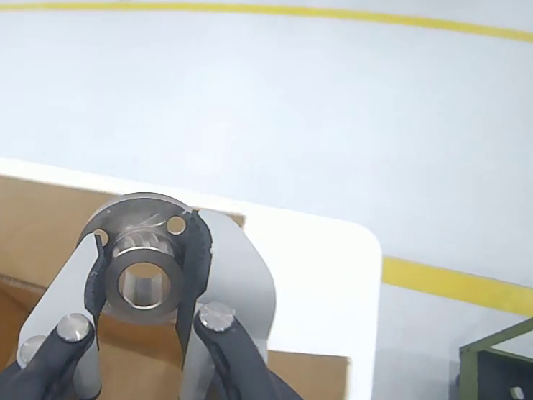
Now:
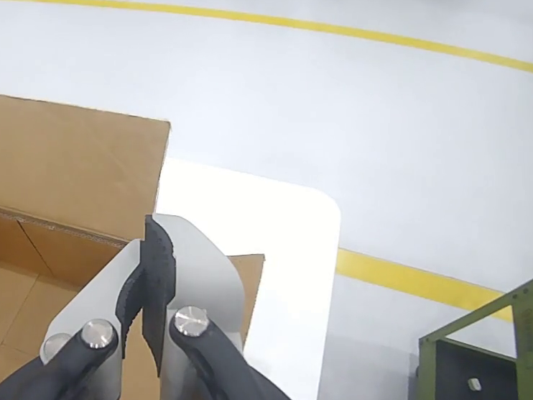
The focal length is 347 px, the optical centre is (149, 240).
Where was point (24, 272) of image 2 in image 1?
hidden
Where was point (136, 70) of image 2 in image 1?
[152, 76]
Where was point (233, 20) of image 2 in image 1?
[247, 14]
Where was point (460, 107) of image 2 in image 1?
[491, 92]
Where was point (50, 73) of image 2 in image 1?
[66, 86]
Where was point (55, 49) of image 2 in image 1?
[68, 59]
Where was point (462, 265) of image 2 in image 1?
[501, 264]
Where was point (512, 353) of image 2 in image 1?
out of view
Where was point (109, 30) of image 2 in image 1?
[121, 35]
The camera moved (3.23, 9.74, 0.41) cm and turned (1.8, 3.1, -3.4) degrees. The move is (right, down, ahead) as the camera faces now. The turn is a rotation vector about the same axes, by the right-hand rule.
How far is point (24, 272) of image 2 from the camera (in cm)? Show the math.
In image 1: hidden, so can't triangulate
Depth ≈ 51.3 cm
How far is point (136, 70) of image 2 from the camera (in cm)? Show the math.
In image 1: (152, 76)
Lens distortion: small
Corrected for the turn = (152, 76) rotated by (-1.8, -3.1, 3.4) degrees = (143, 89)
Shift in y = 89 - 70 = 19 px
Pixels from centre = 89 - 240 = -151 px
Depth = (focal length * move down - pixels from centre * move ahead) / shift = (347 * 9.74 - (-151) * 0.41) / 19 = (3379.78 - (-61.91)) / 19 = 3441.69 / 19 = 181.1 cm
